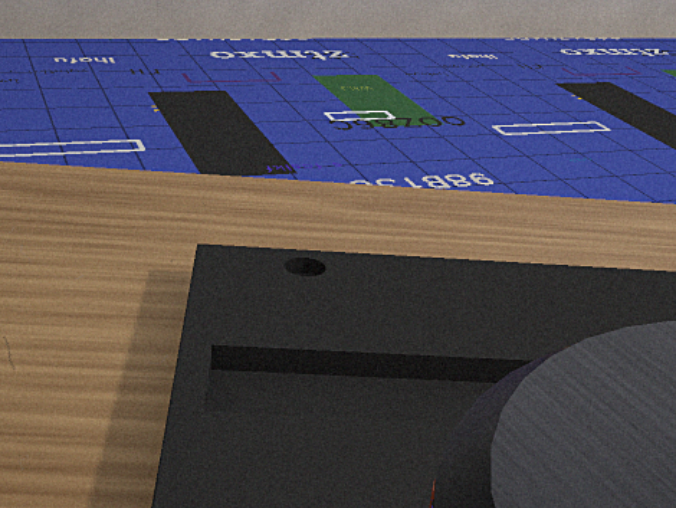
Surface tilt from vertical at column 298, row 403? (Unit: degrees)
90

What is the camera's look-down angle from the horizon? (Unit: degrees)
26

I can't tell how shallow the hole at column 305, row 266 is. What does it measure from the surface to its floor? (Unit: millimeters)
6

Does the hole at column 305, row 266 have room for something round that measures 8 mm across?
Yes

